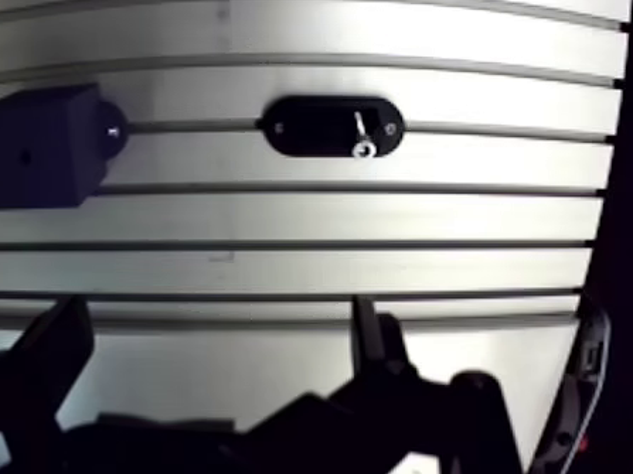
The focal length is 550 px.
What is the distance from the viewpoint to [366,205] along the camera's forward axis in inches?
17.03

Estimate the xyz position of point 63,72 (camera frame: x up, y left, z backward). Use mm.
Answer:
(129, 197, -377)

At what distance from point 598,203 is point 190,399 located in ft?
1.386

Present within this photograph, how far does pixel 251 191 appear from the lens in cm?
42.4

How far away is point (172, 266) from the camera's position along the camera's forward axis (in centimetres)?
44.6

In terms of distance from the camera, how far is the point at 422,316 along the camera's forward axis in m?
0.477

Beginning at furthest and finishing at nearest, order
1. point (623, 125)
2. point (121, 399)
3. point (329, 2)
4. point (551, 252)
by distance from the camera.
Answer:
point (623, 125), point (121, 399), point (551, 252), point (329, 2)

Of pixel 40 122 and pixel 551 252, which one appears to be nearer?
pixel 40 122

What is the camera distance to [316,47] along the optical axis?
0.378m

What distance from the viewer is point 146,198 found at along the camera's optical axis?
1.378ft

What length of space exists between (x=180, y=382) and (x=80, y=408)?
4.72 inches

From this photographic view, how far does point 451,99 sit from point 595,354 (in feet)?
0.992

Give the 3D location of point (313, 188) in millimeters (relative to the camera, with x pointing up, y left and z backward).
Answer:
(38, 2, -429)

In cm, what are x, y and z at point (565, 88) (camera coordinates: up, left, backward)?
(12.2, -20.3, -39.8)

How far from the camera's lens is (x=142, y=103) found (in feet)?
1.274

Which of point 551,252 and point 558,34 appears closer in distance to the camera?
point 558,34

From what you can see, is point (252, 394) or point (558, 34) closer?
point (558, 34)

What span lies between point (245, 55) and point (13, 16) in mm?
194

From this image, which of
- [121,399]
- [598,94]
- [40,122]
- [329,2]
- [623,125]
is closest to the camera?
[40,122]

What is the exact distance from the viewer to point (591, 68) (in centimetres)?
39.1

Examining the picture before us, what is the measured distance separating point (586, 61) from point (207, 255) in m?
0.354

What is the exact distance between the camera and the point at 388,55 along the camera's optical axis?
1.277 feet

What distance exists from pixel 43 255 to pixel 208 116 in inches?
7.71
